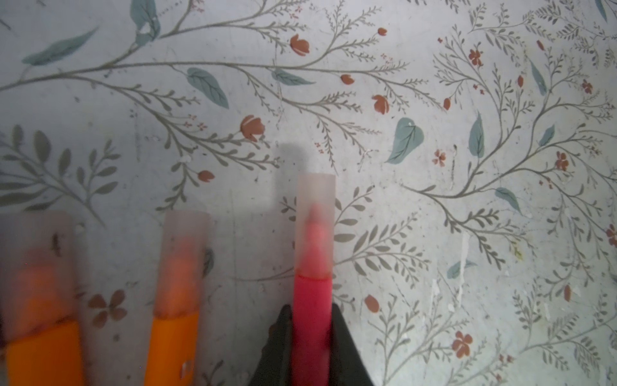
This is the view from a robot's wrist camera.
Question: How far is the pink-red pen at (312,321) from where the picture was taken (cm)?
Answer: 7.9 centimeters.

